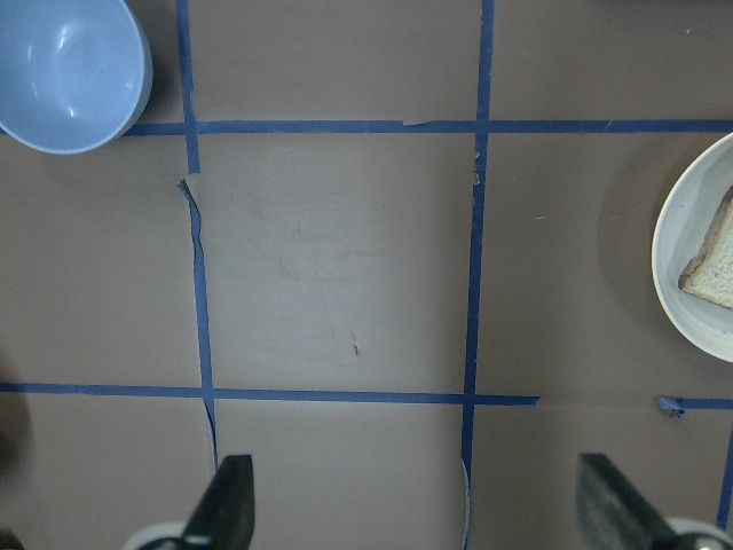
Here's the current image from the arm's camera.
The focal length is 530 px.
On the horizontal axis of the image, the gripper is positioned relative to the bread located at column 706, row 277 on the left.
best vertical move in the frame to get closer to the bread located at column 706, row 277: up
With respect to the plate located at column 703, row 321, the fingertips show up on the left side of the frame.
